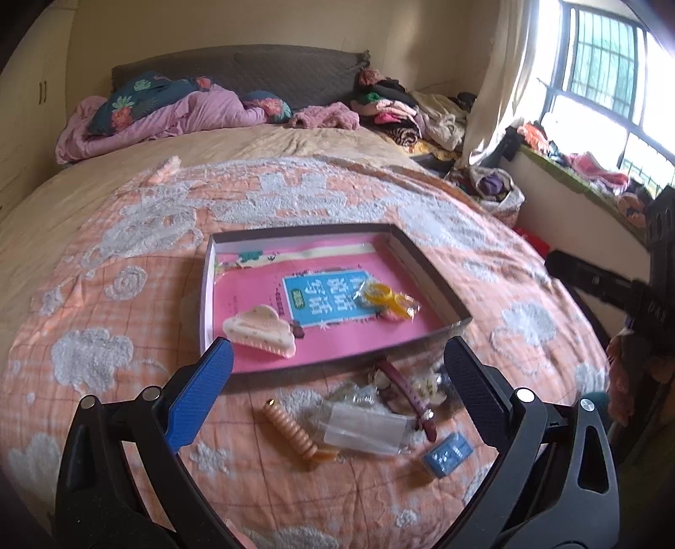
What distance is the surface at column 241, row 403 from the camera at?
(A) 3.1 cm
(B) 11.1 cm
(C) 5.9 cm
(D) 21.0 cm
(D) 21.0 cm
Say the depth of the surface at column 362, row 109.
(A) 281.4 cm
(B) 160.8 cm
(B) 160.8 cm
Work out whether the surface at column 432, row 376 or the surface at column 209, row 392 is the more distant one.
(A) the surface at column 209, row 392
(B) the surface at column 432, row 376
(B) the surface at column 432, row 376
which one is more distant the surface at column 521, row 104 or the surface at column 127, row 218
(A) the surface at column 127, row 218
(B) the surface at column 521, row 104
(B) the surface at column 521, row 104
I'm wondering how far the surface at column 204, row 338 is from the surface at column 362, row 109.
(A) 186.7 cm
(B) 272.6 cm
(A) 186.7 cm
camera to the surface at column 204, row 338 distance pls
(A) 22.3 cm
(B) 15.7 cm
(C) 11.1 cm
(A) 22.3 cm
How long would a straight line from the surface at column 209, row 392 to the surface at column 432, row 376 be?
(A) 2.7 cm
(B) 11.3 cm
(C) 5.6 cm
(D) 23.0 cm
(D) 23.0 cm
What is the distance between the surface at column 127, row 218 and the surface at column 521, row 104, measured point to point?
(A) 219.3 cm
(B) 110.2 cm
(A) 219.3 cm
